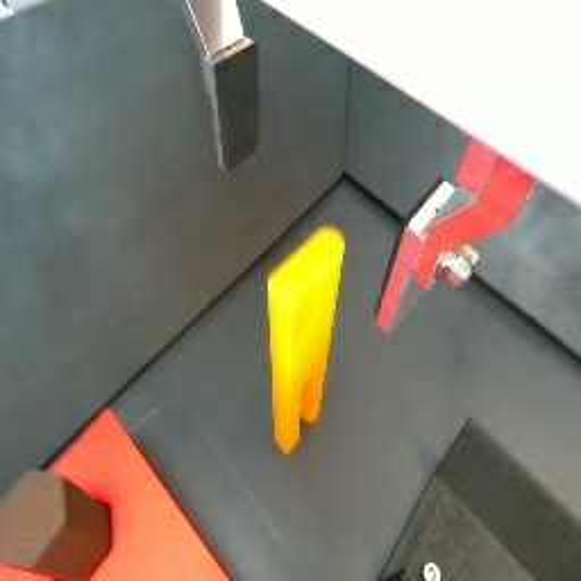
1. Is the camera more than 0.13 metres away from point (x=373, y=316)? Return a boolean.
true
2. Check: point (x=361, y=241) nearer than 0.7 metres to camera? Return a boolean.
true
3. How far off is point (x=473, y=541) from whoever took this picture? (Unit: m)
0.237
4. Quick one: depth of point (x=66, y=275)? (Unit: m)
0.263
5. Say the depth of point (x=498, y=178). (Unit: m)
0.081
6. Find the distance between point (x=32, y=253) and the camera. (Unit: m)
0.252
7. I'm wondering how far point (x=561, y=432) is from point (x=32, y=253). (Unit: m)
0.412
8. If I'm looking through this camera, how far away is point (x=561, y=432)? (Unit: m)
0.276
